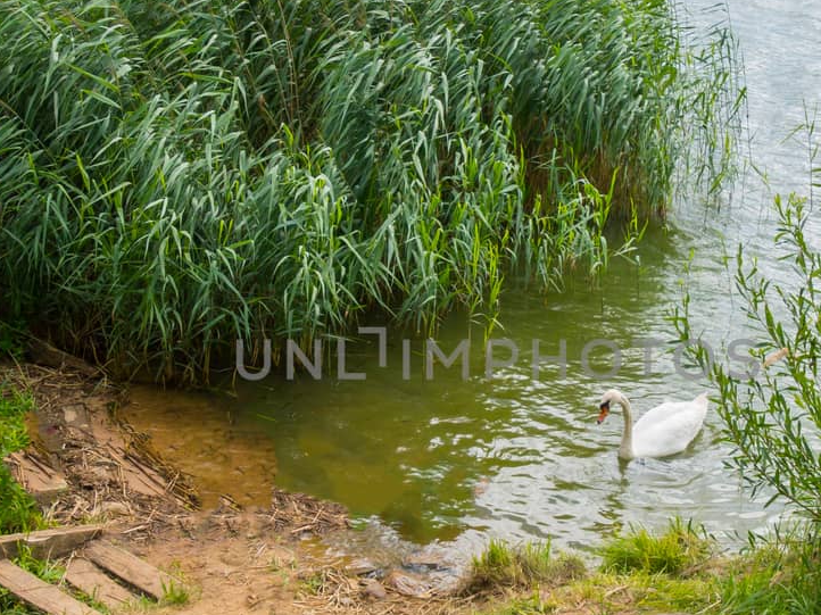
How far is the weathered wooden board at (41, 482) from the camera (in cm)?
550.0
